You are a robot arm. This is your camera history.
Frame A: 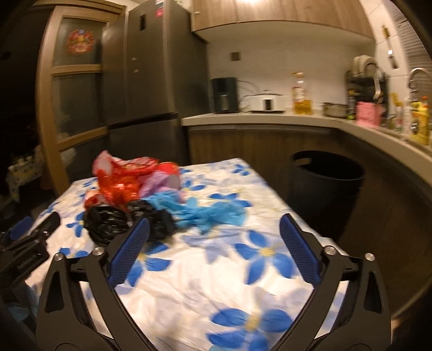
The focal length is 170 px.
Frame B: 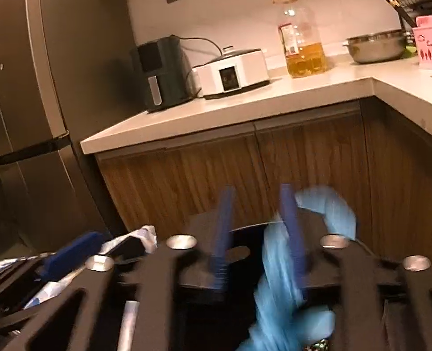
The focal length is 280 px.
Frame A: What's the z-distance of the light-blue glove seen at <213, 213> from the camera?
about 11.3 inches

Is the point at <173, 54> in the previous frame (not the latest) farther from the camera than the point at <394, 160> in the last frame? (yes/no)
yes

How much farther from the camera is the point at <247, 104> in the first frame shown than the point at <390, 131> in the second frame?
29.1 inches

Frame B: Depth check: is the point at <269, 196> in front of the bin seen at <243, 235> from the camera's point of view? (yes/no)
no

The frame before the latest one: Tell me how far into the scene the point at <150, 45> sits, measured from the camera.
about 30.0 inches

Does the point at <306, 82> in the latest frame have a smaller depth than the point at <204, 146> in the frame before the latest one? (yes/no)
yes

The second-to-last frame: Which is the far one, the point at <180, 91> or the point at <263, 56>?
the point at <263, 56>

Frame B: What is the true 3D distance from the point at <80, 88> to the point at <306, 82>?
about 32.8 inches

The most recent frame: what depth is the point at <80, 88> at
about 36.5 inches

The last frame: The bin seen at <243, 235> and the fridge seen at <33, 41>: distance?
about 35.7 inches

